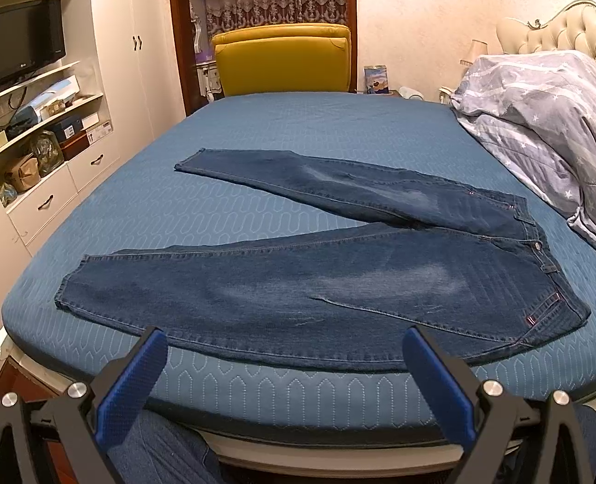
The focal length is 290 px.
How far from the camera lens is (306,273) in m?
0.436

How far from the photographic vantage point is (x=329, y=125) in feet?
3.422

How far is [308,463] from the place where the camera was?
0.334 meters

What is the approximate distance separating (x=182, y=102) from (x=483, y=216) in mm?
2623

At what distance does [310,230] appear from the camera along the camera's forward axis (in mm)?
532

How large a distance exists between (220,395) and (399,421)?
0.213 m

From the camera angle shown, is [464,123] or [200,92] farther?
[200,92]

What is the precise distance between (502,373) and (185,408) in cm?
42.7

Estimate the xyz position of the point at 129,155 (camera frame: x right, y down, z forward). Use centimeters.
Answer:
(-127.1, -67.0, 182.7)

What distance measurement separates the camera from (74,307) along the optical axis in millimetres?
368

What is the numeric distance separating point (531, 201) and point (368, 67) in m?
1.795

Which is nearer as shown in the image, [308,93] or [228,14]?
[308,93]

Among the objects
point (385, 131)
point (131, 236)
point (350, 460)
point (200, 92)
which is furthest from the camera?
point (200, 92)

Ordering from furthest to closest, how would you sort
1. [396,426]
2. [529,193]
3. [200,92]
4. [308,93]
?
[200,92], [308,93], [529,193], [396,426]

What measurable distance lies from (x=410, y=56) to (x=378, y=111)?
3.957ft

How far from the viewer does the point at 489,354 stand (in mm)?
305

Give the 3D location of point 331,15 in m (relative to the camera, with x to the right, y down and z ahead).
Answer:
(0.397, -2.548, 2.452)

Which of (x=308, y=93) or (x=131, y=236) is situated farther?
(x=308, y=93)

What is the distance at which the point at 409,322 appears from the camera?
35.8cm

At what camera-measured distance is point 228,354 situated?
32.5cm

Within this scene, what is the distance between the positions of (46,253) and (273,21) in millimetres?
3304

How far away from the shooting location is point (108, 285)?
40.8cm

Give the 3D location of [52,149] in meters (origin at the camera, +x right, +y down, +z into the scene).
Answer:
(-1.431, -0.562, 1.147)
